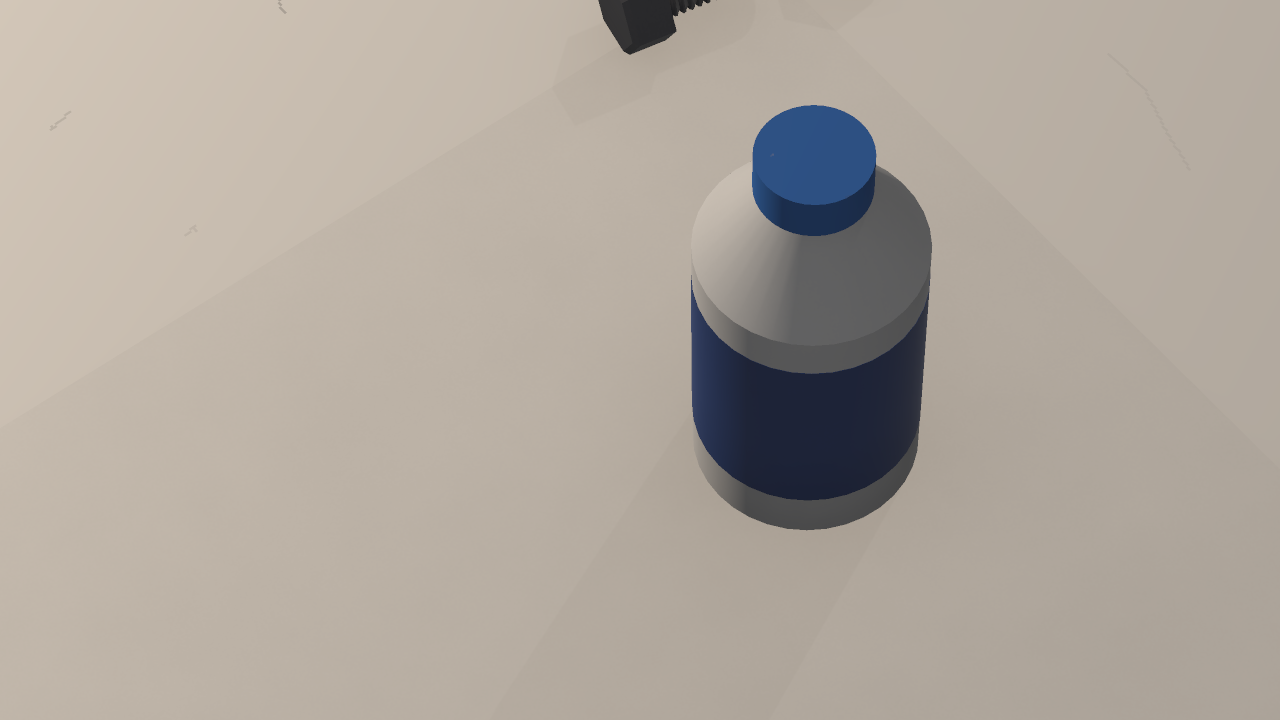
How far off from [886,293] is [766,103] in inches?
6.34

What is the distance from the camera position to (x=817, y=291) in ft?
3.49

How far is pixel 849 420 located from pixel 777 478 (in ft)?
0.11

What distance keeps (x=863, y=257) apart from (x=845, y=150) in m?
0.03

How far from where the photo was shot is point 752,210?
3.497 feet

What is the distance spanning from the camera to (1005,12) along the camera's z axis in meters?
1.24

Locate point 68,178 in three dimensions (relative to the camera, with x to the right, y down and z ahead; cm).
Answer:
(-15.9, -5.0, 120.9)

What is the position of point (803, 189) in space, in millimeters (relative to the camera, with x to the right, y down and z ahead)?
(39, -41, 1048)

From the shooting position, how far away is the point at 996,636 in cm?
112.3

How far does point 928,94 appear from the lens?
122.1cm

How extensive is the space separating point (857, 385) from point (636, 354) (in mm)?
102

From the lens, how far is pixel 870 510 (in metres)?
1.14

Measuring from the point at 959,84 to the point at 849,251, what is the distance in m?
0.17

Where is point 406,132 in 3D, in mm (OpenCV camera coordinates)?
(-65, -64, 1216)

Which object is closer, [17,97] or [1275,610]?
[1275,610]

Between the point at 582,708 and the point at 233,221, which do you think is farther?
the point at 233,221

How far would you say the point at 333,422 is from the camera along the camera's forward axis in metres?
1.16

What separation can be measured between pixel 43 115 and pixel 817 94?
21.7cm

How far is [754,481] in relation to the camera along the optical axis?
112.8 cm

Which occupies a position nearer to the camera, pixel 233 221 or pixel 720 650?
pixel 720 650

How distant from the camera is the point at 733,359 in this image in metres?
1.09
